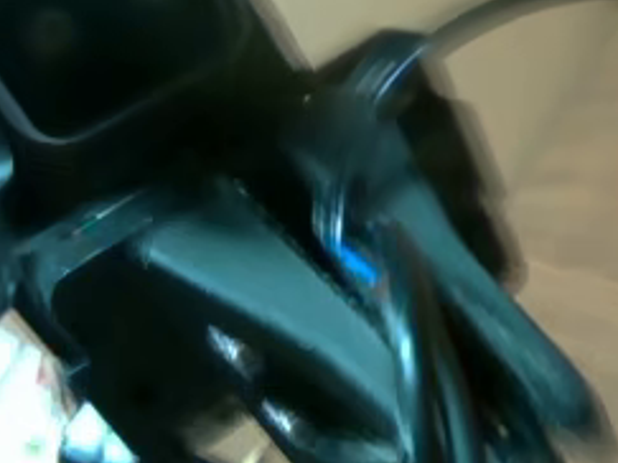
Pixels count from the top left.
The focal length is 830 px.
Relative to the camera, is the spot at pixel (x=97, y=375) farther off than the spot at pixel (x=49, y=24)? Write 1 for yes and 0 for no. 1
Could you check which is nearer to the camera, the spot at pixel (x=164, y=283) or the spot at pixel (x=576, y=100)? The spot at pixel (x=164, y=283) is closest.
What's the camera's distance to the spot at pixel (x=357, y=202)? Round it. It's about 14 cm away.
